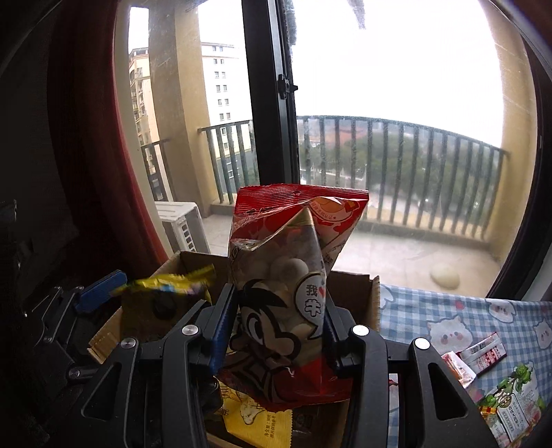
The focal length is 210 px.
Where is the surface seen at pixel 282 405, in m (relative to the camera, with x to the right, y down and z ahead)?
(0.003, 0.082, 0.080)

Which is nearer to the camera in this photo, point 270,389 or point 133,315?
point 270,389

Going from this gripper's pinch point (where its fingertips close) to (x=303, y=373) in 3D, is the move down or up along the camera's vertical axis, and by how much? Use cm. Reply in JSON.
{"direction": "down", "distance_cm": 2.2}

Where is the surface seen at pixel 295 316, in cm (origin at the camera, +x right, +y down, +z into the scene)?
(0.8, 3.3, 8.4)

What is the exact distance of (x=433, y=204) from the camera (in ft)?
1.40

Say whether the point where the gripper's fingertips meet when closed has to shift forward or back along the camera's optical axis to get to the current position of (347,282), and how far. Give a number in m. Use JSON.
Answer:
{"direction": "forward", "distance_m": 0.071}

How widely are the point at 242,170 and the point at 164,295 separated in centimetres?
221.7

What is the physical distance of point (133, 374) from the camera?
46mm

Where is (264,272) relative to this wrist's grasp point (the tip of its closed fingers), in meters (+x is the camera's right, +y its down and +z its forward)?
(-0.006, -0.020, -0.032)

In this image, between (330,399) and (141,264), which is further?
(141,264)

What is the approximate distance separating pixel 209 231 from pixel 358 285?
6.671 feet

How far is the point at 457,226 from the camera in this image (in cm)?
41.7

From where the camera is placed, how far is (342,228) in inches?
4.57

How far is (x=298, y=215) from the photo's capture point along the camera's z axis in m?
0.10

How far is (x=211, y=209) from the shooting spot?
8.015 feet

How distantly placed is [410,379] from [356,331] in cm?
3.0

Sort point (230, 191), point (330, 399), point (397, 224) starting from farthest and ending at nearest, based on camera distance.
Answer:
point (230, 191)
point (397, 224)
point (330, 399)

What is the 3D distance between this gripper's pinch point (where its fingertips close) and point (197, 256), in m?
0.16

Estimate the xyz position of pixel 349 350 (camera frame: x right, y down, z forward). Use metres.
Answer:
(0.028, 0.043, 0.068)

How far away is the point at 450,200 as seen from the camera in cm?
39.6

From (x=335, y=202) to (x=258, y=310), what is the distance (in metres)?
0.07

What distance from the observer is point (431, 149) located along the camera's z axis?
14.23 inches

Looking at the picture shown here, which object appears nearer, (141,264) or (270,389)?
(270,389)

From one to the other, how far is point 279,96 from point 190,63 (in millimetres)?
2027

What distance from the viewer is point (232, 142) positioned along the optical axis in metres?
2.05

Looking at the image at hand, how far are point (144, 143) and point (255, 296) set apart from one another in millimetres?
2638

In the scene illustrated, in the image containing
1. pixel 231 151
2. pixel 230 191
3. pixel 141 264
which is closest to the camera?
pixel 141 264
